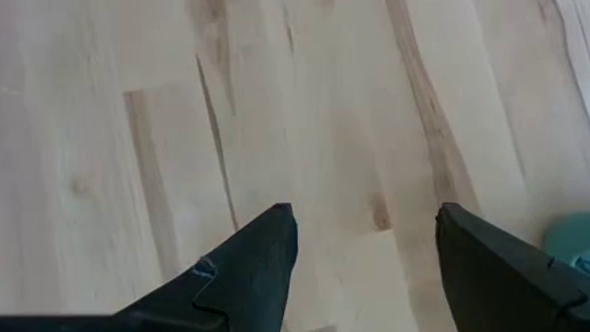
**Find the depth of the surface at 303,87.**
25.5 centimeters

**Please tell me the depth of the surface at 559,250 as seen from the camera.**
22.7 centimeters

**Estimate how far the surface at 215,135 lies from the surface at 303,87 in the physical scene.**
5.8 centimeters

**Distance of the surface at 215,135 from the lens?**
25.2 centimeters

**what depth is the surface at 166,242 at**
24.6 centimeters

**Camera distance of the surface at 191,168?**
25.0 centimeters

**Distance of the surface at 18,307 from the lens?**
24.1 centimeters

